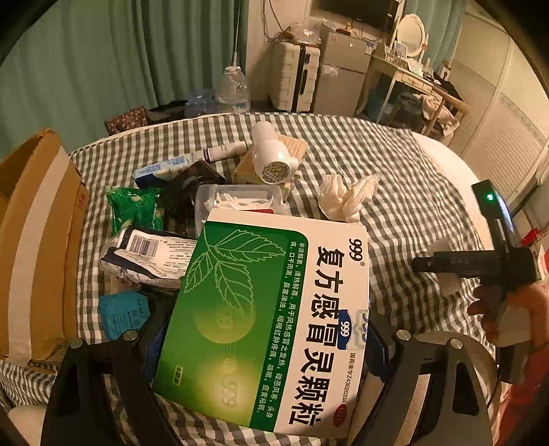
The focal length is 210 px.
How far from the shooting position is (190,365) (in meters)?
0.064

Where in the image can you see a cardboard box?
(31,247)

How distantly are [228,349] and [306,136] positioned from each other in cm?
39.3

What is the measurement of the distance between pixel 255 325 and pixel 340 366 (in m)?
0.036

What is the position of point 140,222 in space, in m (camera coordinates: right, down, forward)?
(-0.149, -0.012, 0.217)

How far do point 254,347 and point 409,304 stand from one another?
26.5 centimetres

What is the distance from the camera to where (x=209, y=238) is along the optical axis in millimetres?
95

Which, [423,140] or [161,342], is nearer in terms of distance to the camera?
[161,342]

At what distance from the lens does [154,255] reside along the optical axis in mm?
189

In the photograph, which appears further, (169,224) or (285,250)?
(169,224)

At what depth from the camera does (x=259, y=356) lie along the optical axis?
2.60 inches

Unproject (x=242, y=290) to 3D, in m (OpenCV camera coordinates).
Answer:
(-0.010, 0.023, 0.081)

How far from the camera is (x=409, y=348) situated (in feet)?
0.188

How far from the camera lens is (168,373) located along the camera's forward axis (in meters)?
0.061

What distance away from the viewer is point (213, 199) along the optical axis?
0.217m

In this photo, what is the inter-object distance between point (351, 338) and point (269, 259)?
0.154 ft

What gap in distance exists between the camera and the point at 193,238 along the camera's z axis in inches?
8.81
